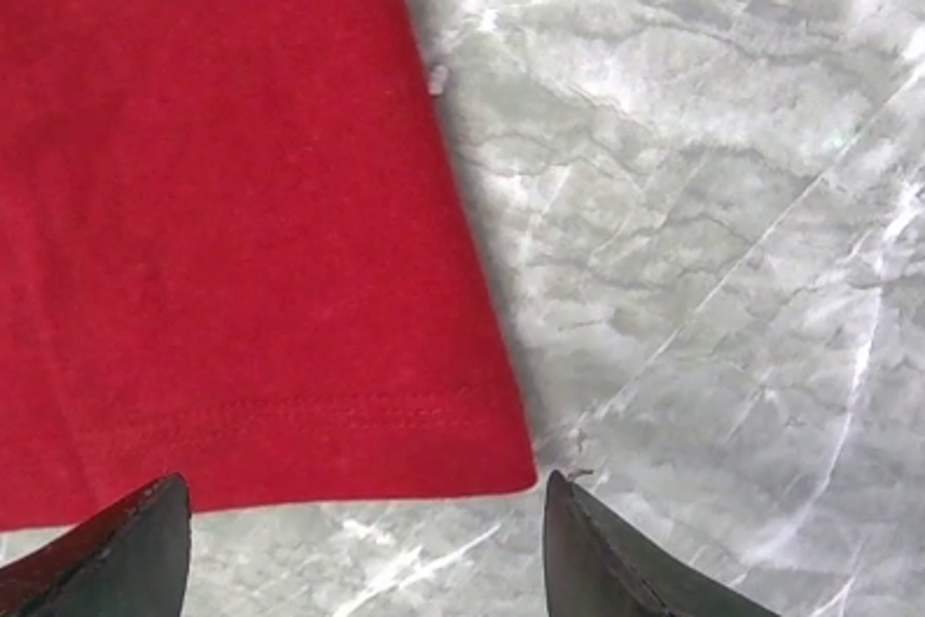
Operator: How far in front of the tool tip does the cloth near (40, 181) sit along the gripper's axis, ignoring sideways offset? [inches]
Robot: around 3.5 in
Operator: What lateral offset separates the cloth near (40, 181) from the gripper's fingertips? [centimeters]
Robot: left 7.6 cm
